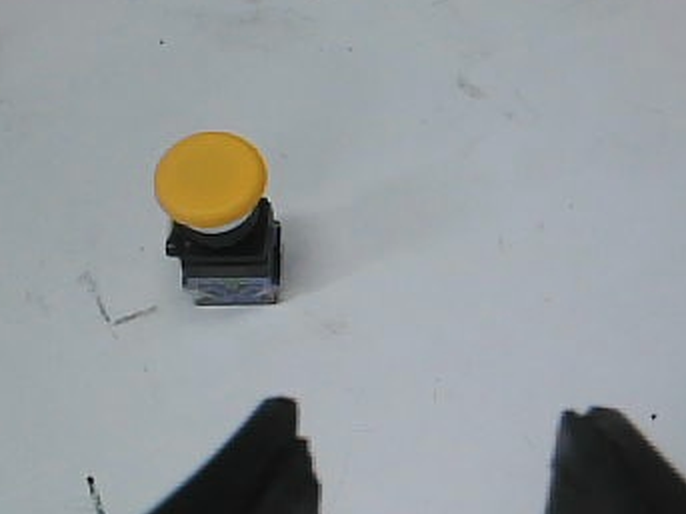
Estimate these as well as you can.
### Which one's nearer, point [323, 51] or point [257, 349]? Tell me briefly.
Going with point [257, 349].

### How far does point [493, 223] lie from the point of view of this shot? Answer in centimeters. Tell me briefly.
Approximately 41.4 cm.

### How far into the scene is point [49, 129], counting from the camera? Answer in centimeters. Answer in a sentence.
I'd estimate 44.7 cm.

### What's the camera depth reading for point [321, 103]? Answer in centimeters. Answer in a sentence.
I'd estimate 44.8 cm.

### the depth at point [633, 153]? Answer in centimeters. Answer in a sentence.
That's 42.8 cm.

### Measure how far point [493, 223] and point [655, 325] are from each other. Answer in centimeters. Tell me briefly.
Around 8.0 cm.

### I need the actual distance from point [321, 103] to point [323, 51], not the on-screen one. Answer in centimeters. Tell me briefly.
Approximately 3.0 cm.

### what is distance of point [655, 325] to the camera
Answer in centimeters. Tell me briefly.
38.7 cm, roughly.

